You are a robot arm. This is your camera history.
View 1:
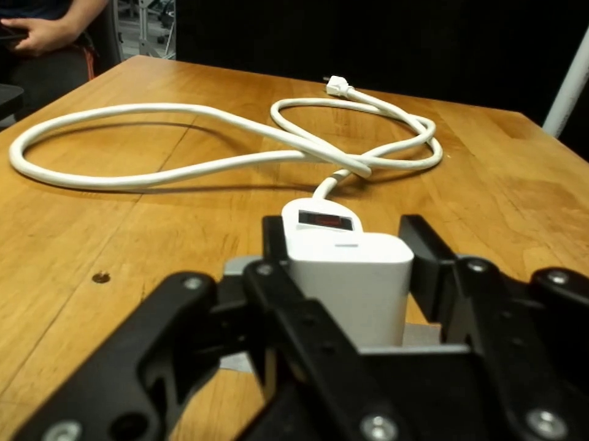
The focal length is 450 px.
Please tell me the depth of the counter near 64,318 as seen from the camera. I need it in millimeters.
around 208 millimeters
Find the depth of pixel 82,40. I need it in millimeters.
around 1149 millimeters
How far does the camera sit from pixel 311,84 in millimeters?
around 673 millimeters
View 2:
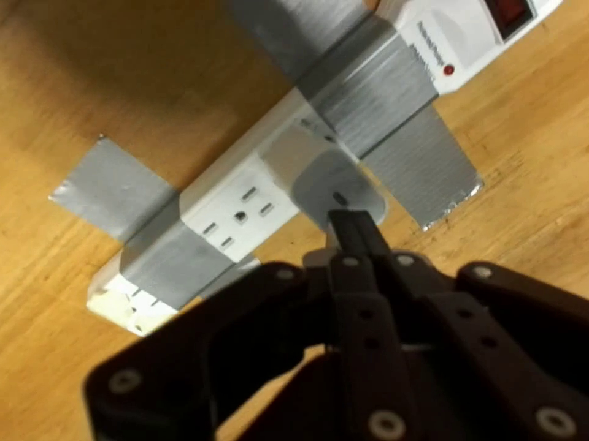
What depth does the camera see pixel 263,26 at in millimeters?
around 205 millimeters
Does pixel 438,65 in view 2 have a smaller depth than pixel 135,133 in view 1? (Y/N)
Y
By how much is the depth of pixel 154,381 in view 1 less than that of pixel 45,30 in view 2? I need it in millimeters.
101 millimeters
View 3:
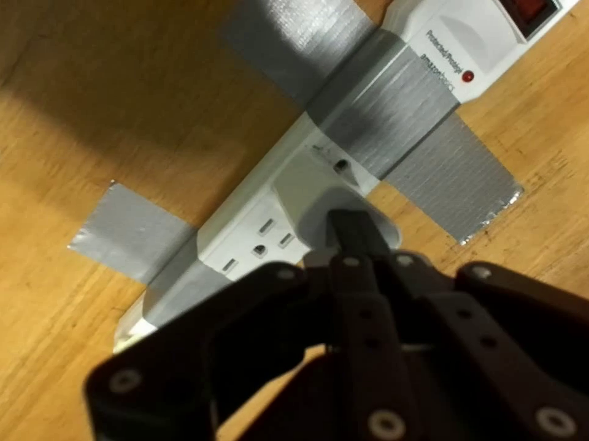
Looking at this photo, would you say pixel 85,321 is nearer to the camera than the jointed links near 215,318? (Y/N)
N
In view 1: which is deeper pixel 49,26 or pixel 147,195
pixel 49,26
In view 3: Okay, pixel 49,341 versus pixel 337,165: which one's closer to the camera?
pixel 337,165
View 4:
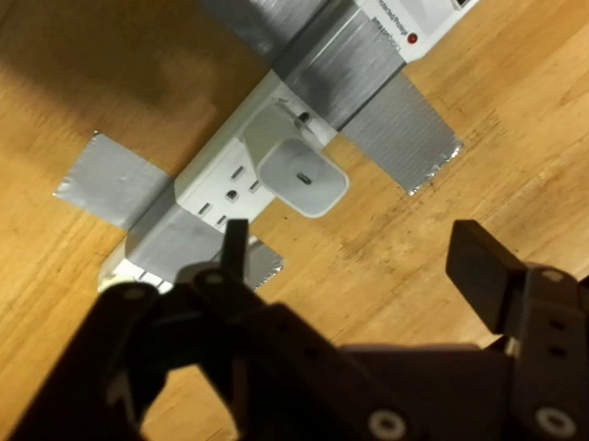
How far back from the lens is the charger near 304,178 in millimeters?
around 188 millimeters
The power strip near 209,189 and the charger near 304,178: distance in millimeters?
around 73 millimeters
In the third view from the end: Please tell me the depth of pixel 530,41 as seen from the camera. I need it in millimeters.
around 238 millimeters
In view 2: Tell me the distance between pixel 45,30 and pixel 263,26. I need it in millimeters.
around 94 millimeters
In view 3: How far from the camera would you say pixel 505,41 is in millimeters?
around 183 millimeters
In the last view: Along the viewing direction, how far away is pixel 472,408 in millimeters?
around 81 millimeters
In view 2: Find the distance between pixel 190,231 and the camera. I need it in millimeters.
around 231 millimeters
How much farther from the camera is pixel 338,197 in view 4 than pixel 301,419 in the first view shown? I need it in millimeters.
114 millimeters
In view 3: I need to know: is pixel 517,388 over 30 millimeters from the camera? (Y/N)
Y
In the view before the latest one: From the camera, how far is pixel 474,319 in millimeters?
around 96 millimeters
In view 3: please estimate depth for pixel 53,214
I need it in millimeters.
around 219 millimeters
